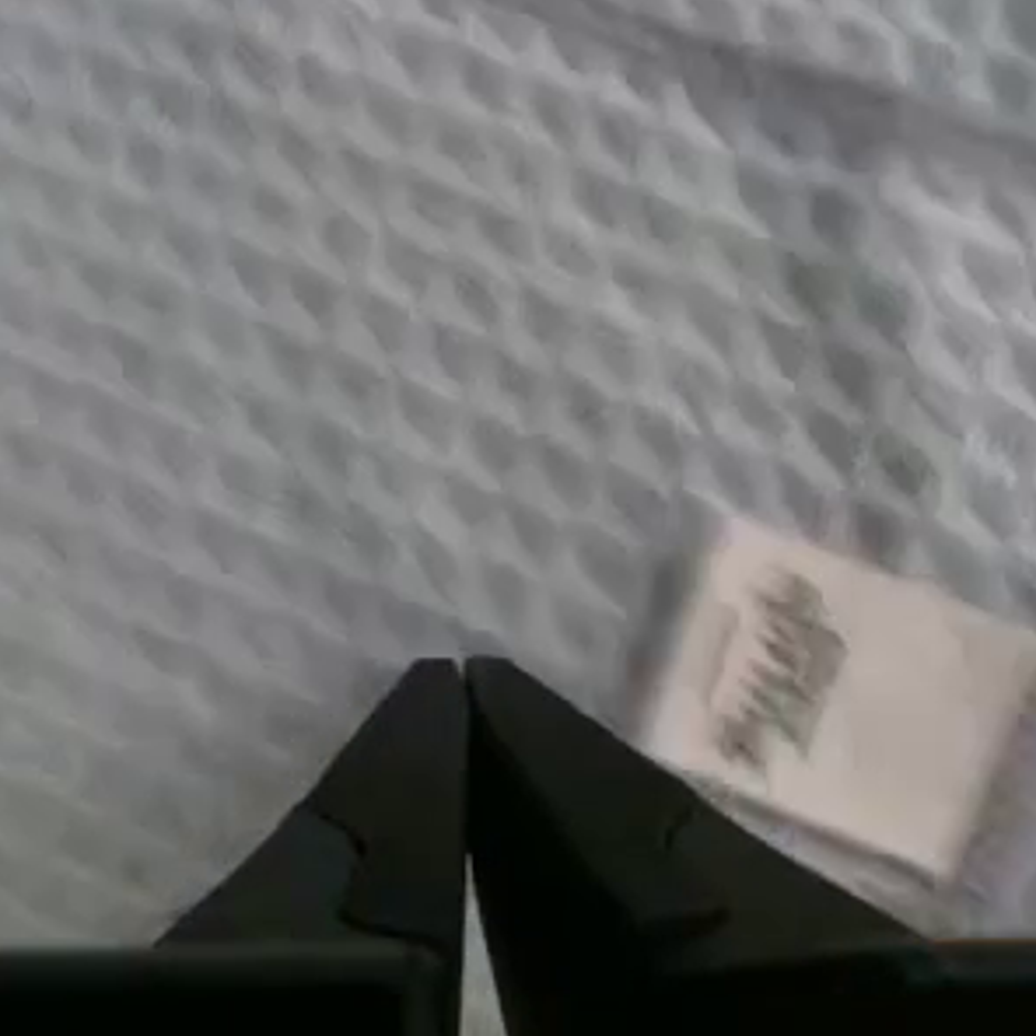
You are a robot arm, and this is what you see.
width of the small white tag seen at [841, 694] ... 3.3 centimetres
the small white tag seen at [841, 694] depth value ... 11.5 centimetres
